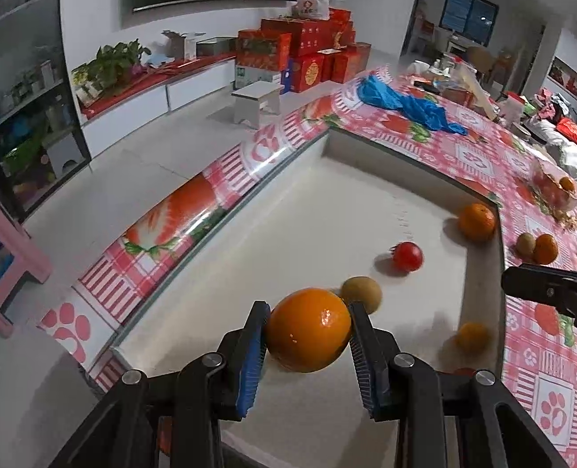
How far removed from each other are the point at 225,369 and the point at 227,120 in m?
1.58

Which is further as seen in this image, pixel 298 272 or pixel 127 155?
pixel 127 155

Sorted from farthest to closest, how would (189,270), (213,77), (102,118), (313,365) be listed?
(213,77)
(102,118)
(189,270)
(313,365)

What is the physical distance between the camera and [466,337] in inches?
5.96

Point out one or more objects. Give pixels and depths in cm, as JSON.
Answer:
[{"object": "white stool", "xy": [257, 102], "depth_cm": 131.2}, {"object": "grey tray", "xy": [342, 206], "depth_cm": 24.7}]

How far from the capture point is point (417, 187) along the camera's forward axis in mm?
270

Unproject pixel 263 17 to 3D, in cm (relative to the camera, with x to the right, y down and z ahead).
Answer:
(-27.4, -198.3, 192.2)

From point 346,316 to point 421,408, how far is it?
5.3 centimetres

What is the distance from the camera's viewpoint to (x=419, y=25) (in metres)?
3.53

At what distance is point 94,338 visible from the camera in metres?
0.14

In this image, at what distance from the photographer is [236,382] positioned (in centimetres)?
7.0

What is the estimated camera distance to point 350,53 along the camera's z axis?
207.7 centimetres

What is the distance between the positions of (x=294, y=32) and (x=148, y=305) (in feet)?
6.67

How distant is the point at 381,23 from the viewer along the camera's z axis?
3.16 meters

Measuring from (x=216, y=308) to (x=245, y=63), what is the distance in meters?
1.93

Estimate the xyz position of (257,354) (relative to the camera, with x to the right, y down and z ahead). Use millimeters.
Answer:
(-11, 42, 89)

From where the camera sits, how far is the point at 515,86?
3.11 meters

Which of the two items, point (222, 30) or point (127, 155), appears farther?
point (222, 30)
